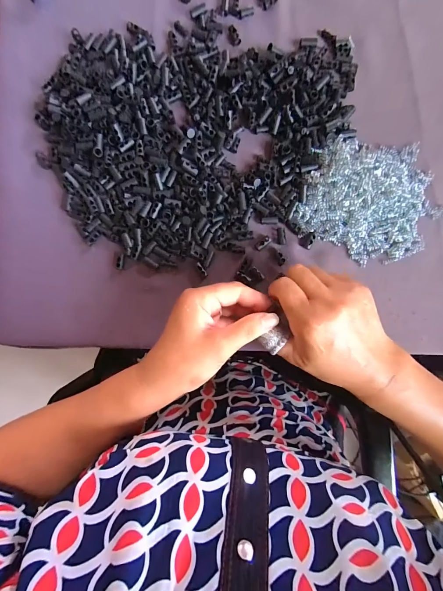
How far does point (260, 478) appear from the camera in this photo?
0.719ft

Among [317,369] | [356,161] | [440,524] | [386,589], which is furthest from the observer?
[440,524]

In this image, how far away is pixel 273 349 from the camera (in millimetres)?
259

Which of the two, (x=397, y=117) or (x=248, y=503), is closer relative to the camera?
(x=248, y=503)

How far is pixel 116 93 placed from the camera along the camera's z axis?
31.0 centimetres

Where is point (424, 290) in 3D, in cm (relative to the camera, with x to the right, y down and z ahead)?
(22.1, -0.5, 31.5)

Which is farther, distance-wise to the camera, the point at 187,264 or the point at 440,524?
the point at 440,524

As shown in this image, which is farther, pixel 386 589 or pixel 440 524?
pixel 440 524

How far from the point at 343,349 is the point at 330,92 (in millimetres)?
276

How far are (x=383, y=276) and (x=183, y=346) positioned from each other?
0.764 ft

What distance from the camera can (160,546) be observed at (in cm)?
17.4

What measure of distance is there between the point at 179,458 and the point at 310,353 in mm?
131

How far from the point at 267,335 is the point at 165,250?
15.0 cm

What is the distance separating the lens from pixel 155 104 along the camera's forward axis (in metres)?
0.315

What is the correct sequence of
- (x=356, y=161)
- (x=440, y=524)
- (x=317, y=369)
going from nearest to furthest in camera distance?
(x=317, y=369) → (x=356, y=161) → (x=440, y=524)

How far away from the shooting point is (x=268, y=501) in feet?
0.680

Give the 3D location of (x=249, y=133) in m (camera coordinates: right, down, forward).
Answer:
(0.031, -0.179, 0.320)

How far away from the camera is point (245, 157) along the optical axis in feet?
1.056

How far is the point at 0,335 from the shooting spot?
32.9 centimetres

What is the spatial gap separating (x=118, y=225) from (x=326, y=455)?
1.088 feet

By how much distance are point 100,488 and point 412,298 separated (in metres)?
0.342

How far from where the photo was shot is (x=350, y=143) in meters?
0.306

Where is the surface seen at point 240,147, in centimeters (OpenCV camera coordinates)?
(2.1, -16.4, 32.0)
